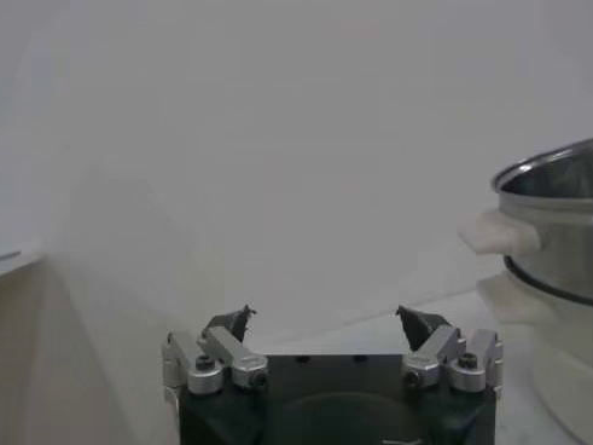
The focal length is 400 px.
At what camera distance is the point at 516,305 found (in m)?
0.305

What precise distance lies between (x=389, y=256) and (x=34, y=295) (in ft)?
1.880

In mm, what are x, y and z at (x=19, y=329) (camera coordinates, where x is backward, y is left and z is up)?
(-648, 451, -174)

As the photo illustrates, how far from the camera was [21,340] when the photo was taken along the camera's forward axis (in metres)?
0.652

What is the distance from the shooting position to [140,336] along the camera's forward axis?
658 mm

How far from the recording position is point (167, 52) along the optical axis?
0.569m

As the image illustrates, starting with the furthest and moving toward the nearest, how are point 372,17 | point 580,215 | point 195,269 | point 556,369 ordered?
point 195,269 > point 372,17 > point 556,369 > point 580,215

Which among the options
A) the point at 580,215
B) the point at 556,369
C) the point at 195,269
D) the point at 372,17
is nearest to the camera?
the point at 580,215

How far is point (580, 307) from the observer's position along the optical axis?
0.261 meters

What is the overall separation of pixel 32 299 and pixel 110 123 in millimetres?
311

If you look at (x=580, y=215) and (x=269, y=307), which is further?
(x=269, y=307)

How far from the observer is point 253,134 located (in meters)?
0.595

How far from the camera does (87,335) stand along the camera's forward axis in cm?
65.4

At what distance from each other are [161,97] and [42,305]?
1.260 feet

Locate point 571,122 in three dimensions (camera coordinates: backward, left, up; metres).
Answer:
(-0.604, -0.424, 0.153)

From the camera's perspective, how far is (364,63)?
580 millimetres

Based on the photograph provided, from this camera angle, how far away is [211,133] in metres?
0.593

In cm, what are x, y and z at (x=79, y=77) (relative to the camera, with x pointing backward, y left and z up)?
(-57.2, 31.0, 20.5)

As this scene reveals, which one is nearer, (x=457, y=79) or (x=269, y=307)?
(x=457, y=79)

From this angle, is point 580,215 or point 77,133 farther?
point 77,133

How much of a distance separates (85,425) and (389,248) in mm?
608

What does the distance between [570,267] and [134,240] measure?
56.5cm

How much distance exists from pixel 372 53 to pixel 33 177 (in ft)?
1.753
